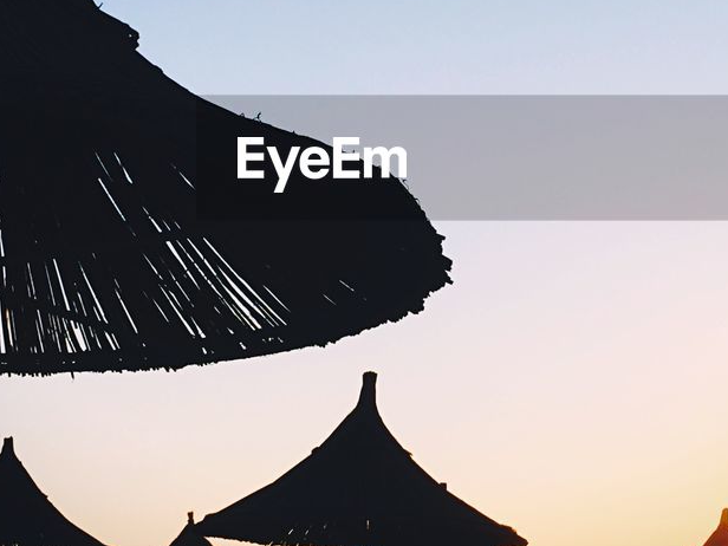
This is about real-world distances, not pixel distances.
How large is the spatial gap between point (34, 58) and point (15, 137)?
558 mm

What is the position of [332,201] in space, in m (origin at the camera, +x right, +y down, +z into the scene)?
(-0.11, -0.26, 4.12)

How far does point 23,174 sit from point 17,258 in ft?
2.66

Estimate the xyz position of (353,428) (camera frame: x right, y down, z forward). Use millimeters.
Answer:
(-99, 1640, 12371)

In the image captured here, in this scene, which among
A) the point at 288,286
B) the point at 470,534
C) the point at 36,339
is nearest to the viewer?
the point at 288,286

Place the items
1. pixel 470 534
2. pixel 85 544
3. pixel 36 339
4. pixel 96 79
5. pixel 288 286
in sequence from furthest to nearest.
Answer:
pixel 85 544 → pixel 470 534 → pixel 36 339 → pixel 288 286 → pixel 96 79

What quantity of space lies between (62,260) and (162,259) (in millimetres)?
592

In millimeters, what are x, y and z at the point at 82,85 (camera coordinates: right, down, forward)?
(-863, -576, 3486)

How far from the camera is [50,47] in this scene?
3.76 m

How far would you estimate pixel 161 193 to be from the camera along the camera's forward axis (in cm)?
426

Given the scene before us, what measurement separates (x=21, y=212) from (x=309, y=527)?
23.6ft

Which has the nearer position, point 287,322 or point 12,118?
point 12,118

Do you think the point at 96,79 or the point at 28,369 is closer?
the point at 96,79

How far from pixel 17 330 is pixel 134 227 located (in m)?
1.36

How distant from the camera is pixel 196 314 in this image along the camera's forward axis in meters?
5.11

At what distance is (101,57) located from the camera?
3905mm

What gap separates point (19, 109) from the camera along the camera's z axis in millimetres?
3434

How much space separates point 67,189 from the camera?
4466 mm

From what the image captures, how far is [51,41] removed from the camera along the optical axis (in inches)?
151

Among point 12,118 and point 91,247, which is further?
point 91,247

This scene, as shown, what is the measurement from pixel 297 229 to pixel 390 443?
8.16m

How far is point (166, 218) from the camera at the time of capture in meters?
4.45

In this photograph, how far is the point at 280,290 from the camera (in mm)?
4771
